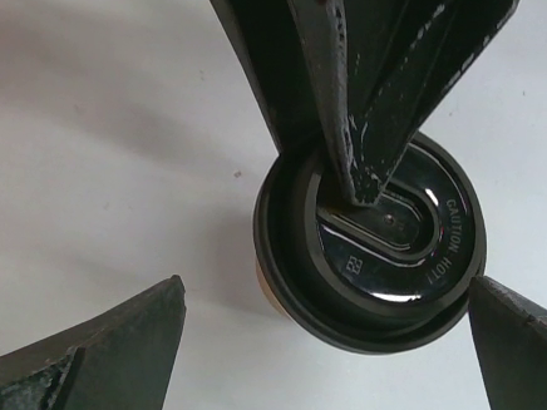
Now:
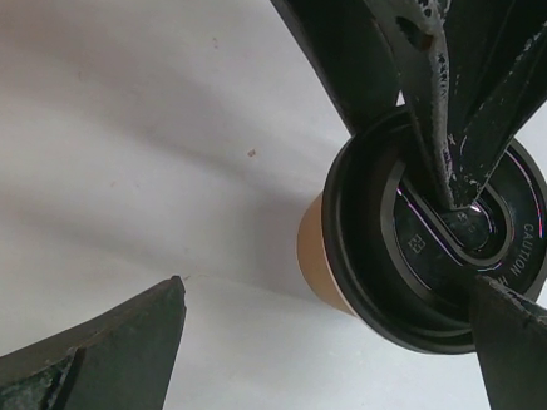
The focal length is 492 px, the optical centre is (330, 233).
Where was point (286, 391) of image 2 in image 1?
[275, 402]
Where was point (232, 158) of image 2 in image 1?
[219, 180]
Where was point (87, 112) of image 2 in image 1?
[82, 141]
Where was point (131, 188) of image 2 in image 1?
[123, 210]
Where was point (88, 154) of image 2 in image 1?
[83, 180]
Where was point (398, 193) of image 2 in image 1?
moved
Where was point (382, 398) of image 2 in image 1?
[370, 406]
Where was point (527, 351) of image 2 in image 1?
on the gripper
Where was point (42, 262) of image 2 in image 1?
[39, 281]
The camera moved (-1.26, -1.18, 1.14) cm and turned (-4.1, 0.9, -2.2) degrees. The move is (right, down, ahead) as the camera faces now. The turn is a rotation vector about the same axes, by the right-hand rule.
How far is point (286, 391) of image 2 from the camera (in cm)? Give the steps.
In image 1: (275, 402)
Lens distortion: small
With the camera's turn undone = (275, 402) rotated by (4.1, -0.9, 2.2) degrees = (263, 361)
Disparity in y = 361 - 391 = -30 px
Pixels from centre = 361 - 233 = 128 px
Depth = (focal length * move down - pixels from centre * move ahead) / disparity = (492 * (-1.18) - 128 * 1.14) / (-30) = (-580.56 - 145.92) / (-30) = -726.48 / (-30) = 24.2 cm
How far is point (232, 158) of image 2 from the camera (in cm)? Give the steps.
In image 1: (219, 180)
Lens distortion: small
With the camera's turn undone = (219, 180) rotated by (4.1, -0.9, 2.2) degrees = (212, 139)
Disparity in x = 212 - 232 = -20 px
Pixels from centre = 212 - 330 = -118 px
Depth = (focal length * move right - pixels from centre * move ahead) / disparity = (492 * (-1.26) - (-118) * 1.14) / (-20) = (-619.92 - (-134.52)) / (-20) = -485.4 / (-20) = 24.3 cm
